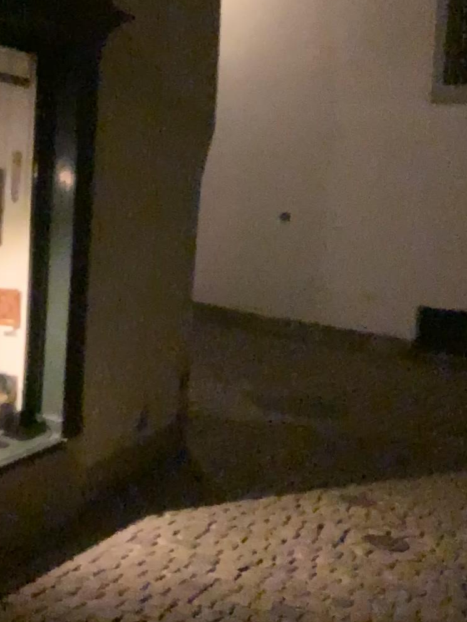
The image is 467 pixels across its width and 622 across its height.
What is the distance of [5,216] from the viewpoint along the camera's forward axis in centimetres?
461

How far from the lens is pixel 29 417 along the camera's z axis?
4631 millimetres

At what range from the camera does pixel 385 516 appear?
510 centimetres

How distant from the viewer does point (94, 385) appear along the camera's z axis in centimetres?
489

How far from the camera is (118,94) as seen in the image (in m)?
4.75

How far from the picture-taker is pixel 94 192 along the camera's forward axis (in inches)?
185

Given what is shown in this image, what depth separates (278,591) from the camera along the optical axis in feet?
13.5

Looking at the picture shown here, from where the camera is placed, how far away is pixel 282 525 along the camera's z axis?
4.86 meters
